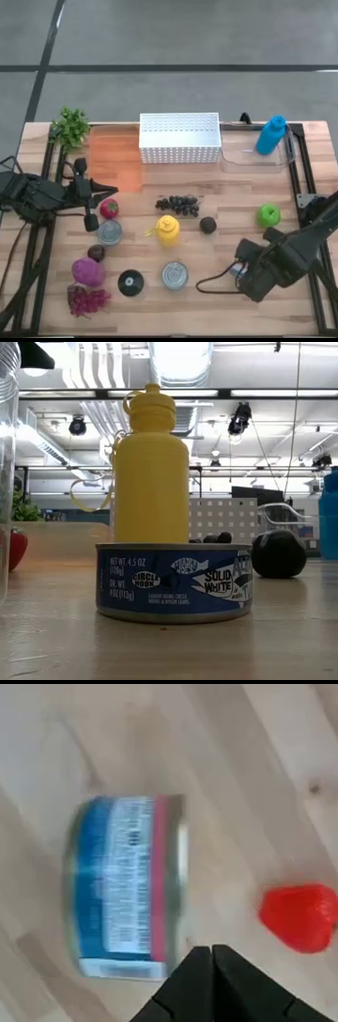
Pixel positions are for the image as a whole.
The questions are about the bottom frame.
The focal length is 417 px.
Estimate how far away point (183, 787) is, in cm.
22.1
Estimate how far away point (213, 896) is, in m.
0.235
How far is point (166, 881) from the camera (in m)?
0.149
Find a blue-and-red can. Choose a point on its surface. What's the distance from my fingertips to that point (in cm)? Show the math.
Where the fingertips would meet: pixel (219, 968), depth ≈ 10.9 cm
Blue-and-red can: pixel (124, 890), depth ≈ 15.0 cm
Ahead = object depth - fingertip depth = 15.0 - 10.9 = 4.1 cm
Right of the fingertips ≈ -3.0 cm
Down from the fingertips ≈ -2.1 cm
Total distance = sqrt(ahead^2 + right^2 + down^2) = sqrt(4.1^2 + (-3.0)^2 + (-2.1)^2) = 5.5 cm
